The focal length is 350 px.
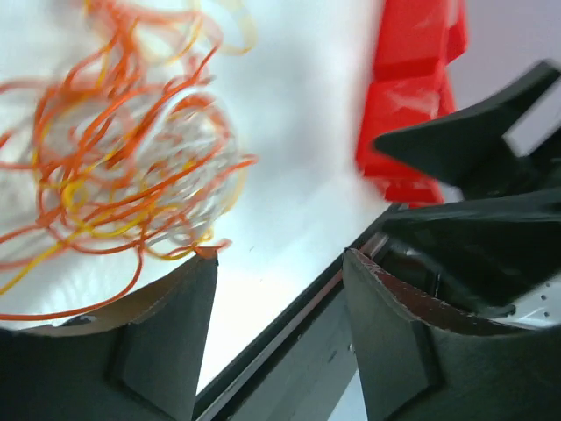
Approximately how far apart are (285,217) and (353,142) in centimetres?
14.9

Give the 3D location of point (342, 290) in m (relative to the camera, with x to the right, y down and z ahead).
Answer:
(0.066, 0.083, 0.381)

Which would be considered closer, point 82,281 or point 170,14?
point 82,281

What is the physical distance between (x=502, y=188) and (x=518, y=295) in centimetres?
8.5

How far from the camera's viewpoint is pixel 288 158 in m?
0.276

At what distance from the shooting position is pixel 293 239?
292mm

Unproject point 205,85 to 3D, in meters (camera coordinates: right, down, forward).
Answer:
(-0.045, -0.075, 0.198)

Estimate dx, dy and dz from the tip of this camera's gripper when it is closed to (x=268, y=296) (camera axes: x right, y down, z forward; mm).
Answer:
(-10, 45, 120)

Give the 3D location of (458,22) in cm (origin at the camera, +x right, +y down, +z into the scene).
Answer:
(22.5, -24.8, 43.5)

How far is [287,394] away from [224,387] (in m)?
0.085

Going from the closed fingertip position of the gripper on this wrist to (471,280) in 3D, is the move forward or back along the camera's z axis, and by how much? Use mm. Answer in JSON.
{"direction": "forward", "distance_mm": 39}

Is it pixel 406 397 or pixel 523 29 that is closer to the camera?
pixel 406 397

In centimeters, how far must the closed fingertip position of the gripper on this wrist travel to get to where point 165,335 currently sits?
7.2

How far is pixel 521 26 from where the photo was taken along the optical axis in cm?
55.4

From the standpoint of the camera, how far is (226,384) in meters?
0.239

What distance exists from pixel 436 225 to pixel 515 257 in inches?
1.67

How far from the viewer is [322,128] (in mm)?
317

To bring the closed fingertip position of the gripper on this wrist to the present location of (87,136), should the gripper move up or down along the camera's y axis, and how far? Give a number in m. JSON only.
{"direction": "up", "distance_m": 0.051}

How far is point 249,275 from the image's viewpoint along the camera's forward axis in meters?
0.248

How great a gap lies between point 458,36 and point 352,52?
0.205 m

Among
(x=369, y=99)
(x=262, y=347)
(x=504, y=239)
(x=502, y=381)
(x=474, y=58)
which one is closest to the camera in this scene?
(x=502, y=381)

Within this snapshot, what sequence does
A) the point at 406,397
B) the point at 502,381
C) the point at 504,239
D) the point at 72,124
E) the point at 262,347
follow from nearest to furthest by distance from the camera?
1. the point at 502,381
2. the point at 406,397
3. the point at 72,124
4. the point at 504,239
5. the point at 262,347

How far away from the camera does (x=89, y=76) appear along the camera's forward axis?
0.145 meters

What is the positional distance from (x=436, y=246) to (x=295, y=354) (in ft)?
0.589

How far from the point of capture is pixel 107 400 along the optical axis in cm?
6.2

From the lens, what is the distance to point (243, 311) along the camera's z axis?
0.246 metres

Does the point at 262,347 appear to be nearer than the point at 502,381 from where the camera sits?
No
